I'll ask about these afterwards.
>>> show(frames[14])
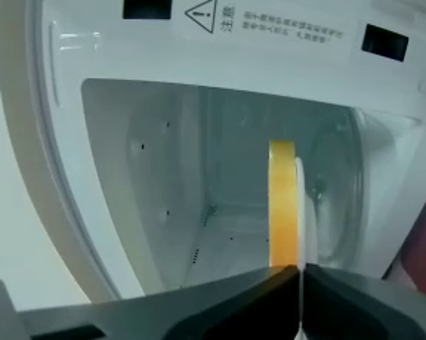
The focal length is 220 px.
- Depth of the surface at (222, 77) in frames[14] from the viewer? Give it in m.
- 0.091 meters
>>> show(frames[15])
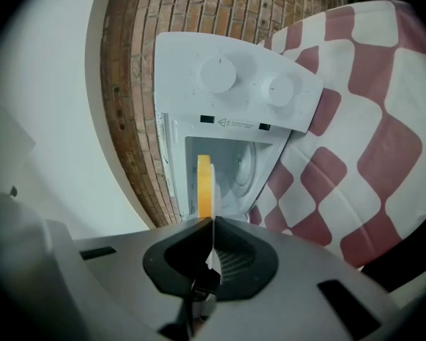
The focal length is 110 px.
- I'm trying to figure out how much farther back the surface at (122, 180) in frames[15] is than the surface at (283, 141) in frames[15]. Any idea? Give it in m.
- 0.403 meters
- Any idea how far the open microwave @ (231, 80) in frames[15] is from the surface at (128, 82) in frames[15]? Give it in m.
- 0.551 meters
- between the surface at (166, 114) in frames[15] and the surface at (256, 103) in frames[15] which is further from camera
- the surface at (166, 114) in frames[15]
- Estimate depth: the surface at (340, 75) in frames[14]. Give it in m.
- 0.077 meters
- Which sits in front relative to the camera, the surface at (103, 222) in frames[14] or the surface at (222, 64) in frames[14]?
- the surface at (222, 64) in frames[14]
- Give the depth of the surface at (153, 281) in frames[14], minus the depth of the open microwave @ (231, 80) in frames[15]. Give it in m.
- 0.127 meters
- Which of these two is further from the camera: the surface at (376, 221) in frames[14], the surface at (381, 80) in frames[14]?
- the surface at (376, 221) in frames[14]
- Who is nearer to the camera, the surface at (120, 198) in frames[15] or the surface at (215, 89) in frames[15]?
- the surface at (215, 89) in frames[15]
